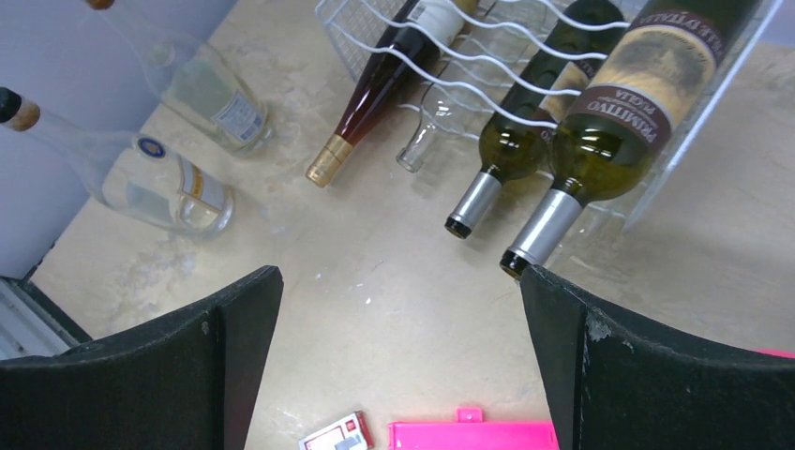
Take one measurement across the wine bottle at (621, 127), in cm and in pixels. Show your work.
True size ~ 6.9 cm
Edges: (577, 97), (658, 153)
Apparent size = sqrt((658 - 577)**2 + (153 - 97)**2) = 98 px
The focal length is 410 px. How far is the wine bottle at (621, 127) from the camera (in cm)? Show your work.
Distance = focal length * true size / apparent size = 410 * 6.9 / 98 = 28.9 cm
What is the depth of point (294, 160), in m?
0.549
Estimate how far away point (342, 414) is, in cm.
43.2
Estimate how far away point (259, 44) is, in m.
0.637
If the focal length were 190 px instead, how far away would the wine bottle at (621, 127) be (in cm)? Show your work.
Distance = focal length * true size / apparent size = 190 * 6.9 / 98 = 13.4 cm
